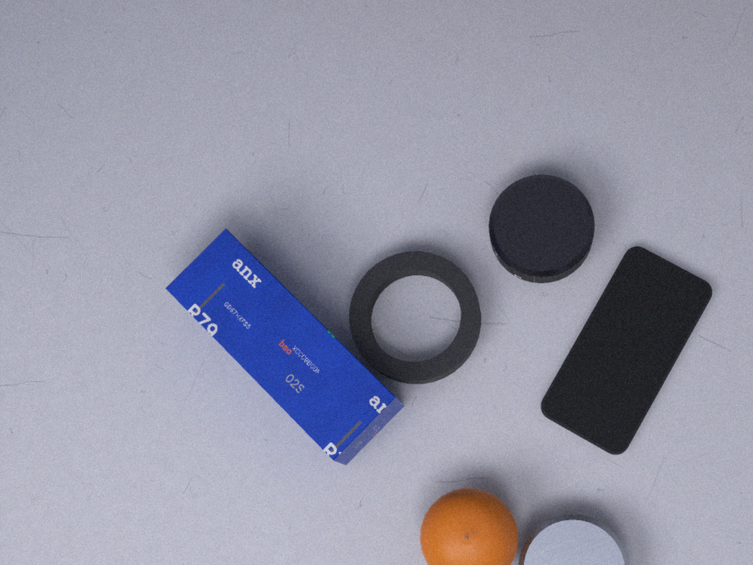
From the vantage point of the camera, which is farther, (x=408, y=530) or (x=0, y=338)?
(x=0, y=338)

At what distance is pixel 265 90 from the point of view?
3.717 ft

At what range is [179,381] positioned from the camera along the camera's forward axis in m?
1.09

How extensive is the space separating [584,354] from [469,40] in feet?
0.95

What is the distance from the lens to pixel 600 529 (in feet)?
3.26

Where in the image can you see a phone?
(626, 350)

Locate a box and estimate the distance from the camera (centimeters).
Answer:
[285, 348], 101.5 centimeters

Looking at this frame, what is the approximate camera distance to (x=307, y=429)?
39.41 inches

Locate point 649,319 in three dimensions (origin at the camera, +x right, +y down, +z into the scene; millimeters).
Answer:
(220, 30, 1047)

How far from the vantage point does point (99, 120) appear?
114.6 cm

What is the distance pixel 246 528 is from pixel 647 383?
1.133 feet

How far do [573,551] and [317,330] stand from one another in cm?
26.0

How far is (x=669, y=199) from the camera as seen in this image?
3.517 feet

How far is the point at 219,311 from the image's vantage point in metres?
1.03

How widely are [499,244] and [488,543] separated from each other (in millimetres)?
239

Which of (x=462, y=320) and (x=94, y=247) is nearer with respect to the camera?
(x=462, y=320)

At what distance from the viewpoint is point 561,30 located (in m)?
1.11

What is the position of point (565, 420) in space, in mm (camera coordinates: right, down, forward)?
(152, 110, 1040)
